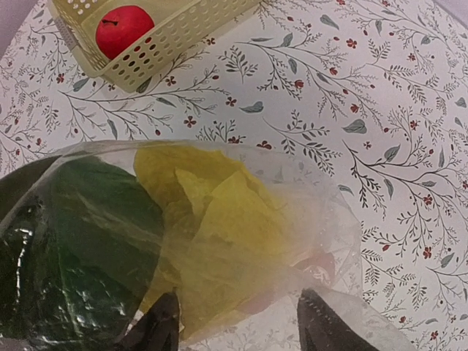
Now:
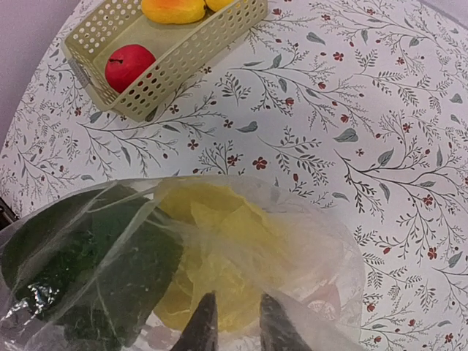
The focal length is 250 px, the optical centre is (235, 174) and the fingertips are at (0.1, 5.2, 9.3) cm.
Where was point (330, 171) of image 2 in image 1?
[337, 162]
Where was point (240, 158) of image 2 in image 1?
[243, 140]
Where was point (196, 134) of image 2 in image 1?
[194, 111]
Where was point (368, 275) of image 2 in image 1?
[366, 271]
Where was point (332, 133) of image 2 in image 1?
[341, 122]
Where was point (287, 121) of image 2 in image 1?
[295, 104]
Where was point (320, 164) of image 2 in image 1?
[327, 154]
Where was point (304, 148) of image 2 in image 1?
[312, 136]
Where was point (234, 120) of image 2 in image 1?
[237, 98]
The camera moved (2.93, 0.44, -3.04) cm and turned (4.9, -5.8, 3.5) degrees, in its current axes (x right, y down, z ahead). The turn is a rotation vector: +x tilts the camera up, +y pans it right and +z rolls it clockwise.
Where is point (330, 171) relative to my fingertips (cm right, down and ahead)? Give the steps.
Same point in image 1: (337, 162)
Lens distortion: small
Without the rotation = (337, 162) rotated by (-4.9, 5.8, -3.5) degrees = (367, 176)
Parallax in x = 367 - 330 = 37 px
Pixels from centre = 367 - 235 = 132 px
Depth = (focal length * move right - pixels from centre * move ahead) / parallax = (250 * 2.93 - 132 * (-3.04)) / 37 = (732.5 - (-401.28)) / 37 = 1133.78 / 37 = 30.6 cm
Right of the camera ≈ 12.3 cm
Down from the camera ≈ -0.4 cm
From the fingertips = (right, down, depth) - fingertips = (12.3, -0.4, 30.6) - (0.1, 5.2, 9.3) = (12.2, -5.6, 21.3) cm
Is that point where the fingertips would close? no
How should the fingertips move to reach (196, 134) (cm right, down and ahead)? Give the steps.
Same point in image 1: (194, 111)
Lens distortion: small
Without the rotation = (194, 111) rotated by (-4.9, 5.8, -3.5) degrees = (217, 136)
Parallax in x = 217 - 196 = 21 px
Pixels from centre = 217 - 235 = -18 px
Depth = (focal length * move right - pixels from centre * move ahead) / parallax = (250 * 2.93 - (-18) * (-3.04)) / 21 = (732.5 - 54.72) / 21 = 677.78 / 21 = 32.3 cm
Right of the camera = (x - centre x) * depth / focal length = (196 - 235) * 32.3 / 250 = -5.0 cm
Down from the camera = (y - centre y) * depth / focal length = (134 - 174) * 32.3 / 250 = -5.2 cm
From the fingertips = (right, down, depth) - fingertips = (-5.0, -5.2, 32.3) - (0.1, 5.2, 9.3) = (-5.1, -10.4, 23.0) cm
Is that point where the fingertips would close? no
